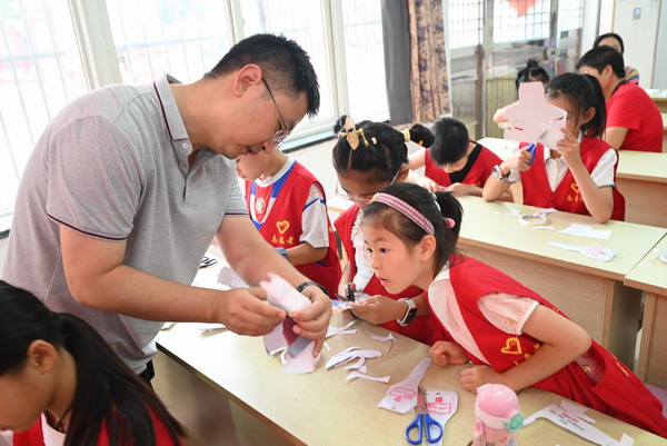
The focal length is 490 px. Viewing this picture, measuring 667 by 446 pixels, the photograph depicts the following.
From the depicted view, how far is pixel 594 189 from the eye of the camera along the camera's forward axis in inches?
82.7

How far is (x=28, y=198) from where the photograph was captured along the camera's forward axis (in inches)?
37.9

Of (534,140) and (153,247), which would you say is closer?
(153,247)

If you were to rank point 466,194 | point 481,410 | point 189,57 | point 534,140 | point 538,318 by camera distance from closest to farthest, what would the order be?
point 481,410, point 538,318, point 534,140, point 466,194, point 189,57

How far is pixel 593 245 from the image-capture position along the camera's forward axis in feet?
6.37

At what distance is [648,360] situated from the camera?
1784mm

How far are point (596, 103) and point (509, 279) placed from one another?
1365mm

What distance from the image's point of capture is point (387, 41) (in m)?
4.34

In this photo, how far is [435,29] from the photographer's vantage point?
462 cm

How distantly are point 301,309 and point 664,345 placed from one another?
4.68 ft

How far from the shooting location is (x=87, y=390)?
966 millimetres

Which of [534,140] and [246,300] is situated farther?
[534,140]

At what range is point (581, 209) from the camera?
2359 mm

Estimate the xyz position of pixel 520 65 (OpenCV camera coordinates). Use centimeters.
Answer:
(238, -201, 621)

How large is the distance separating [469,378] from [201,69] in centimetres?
313

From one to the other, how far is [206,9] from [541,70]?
242cm

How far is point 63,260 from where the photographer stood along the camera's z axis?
0.90 m

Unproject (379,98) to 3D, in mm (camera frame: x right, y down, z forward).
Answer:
(475, -1283, 5027)

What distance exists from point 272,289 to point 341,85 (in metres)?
3.60

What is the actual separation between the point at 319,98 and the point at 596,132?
65.3 inches

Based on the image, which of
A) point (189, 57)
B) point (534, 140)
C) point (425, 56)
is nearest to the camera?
point (534, 140)

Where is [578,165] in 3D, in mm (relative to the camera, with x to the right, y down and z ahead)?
(1046, -247, 2082)

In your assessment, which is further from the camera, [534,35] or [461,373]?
[534,35]
